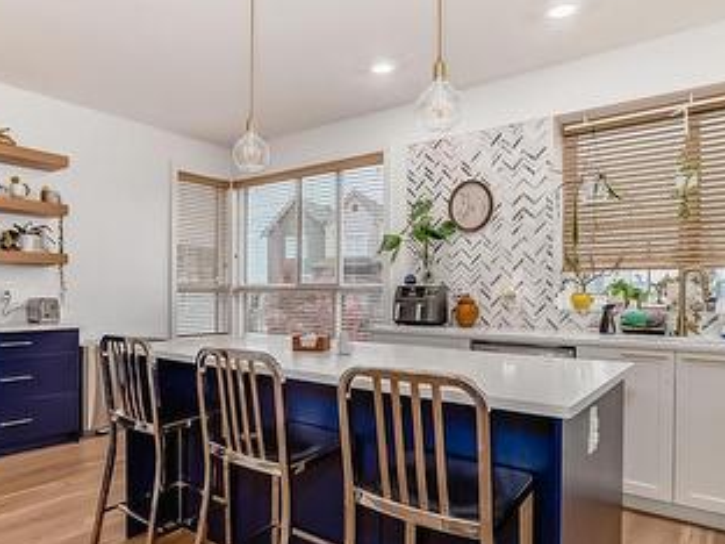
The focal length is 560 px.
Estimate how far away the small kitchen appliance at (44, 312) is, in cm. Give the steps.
Edge pixels: (25, 310), (60, 310)
Actual size ≈ 27.1 cm
Size in pixels = 60 - 25 = 35 px
Depth = focal length * actual size / size in pixels = 560 * 27.1 / 35 = 433.6 cm
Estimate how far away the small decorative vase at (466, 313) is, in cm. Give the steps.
Edge pixels: (466, 293), (466, 328)
Actual size ≈ 25.6 cm
Size in pixels = 328 - 293 = 35 px
Depth = focal length * actual size / size in pixels = 560 * 25.6 / 35 = 409.6 cm
